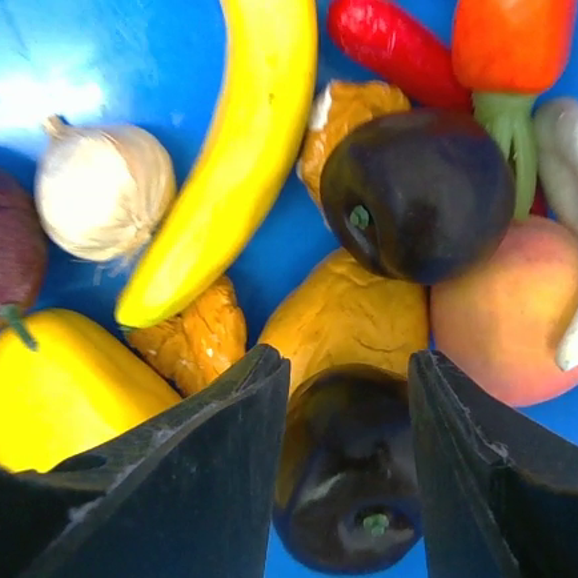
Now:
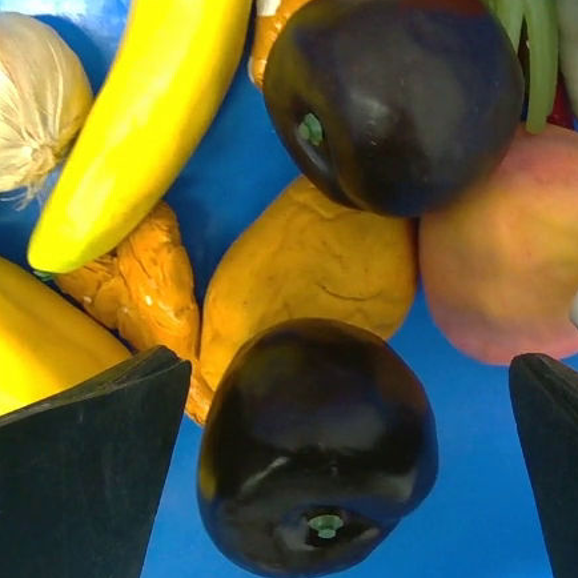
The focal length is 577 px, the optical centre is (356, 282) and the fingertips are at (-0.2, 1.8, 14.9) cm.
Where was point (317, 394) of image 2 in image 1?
[368, 419]
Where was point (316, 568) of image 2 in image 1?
[364, 563]
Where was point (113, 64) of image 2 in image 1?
[199, 165]
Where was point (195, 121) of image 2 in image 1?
[260, 209]
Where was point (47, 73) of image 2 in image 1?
[154, 171]
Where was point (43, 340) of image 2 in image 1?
[126, 382]
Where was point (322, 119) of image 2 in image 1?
[371, 210]
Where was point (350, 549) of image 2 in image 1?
[392, 547]
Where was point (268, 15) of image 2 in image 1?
[316, 129]
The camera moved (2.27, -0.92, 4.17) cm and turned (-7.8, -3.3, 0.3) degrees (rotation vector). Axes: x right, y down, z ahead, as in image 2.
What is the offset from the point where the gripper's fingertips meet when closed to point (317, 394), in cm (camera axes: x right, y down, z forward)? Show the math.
Same point in image 1: (368, 419)
Lens distortion: small
With the camera's turn undone = (368, 419) rotated by (7.8, 3.3, -0.3) degrees = (401, 338)
Parallax in x = 401 − 317 = 84 px
Pixels from centre = 401 − 356 = 45 px
Depth = (focal length × move right − pixels from centre × move ahead) ÷ parallax = (577 × 2.27 − 45 × 4.17) ÷ 84 = (1309.79 − 187.65) ÷ 84 = 1122.14 ÷ 84 = 13.4 cm
Right of the camera = (x − centre x) × depth ÷ focal length = (317 − 356) × 13.4 ÷ 577 = -0.9 cm
Down from the camera = (y − centre y) × depth ÷ focal length = (394 − 282) × 13.4 ÷ 577 = 2.6 cm
From the fingertips = (right, down, depth) − fingertips = (-0.9, 2.6, 13.4) − (-0.2, 1.8, 14.9) = (-0.7, 0.8, -1.5) cm
Between the fingers? yes
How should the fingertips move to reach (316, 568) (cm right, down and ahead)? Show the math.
Same point in image 1: (364, 563)
Lens distortion: small
With the camera's turn undone = (364, 563) rotated by (7.8, 3.3, -0.3) degrees = (397, 472)
Parallax in y = 472 − 568 = -96 px
Pixels from centre = 472 − 282 = 190 px
Depth = (focal length × move down − pixels from centre × move ahead) ÷ parallax = (577 × (-0.92) − 190 × 4.17) ÷ (-96) = (-530.84 − 792.3) ÷ (-96) = -1323.14 ÷ (-96) = 13.8 cm
Right of the camera = (x − centre x) × depth ÷ focal length = (316 − 356) × 13.8 ÷ 577 = -1.0 cm
Down from the camera = (y − centre y) × depth ÷ focal length = (568 − 282) × 13.8 ÷ 577 = 6.8 cm
From the fingertips = (right, down, depth) − fingertips = (-1.0, 6.8, 13.8) − (-0.2, 1.8, 14.9) = (-0.8, 5.0, -1.1) cm
Between the fingers? no
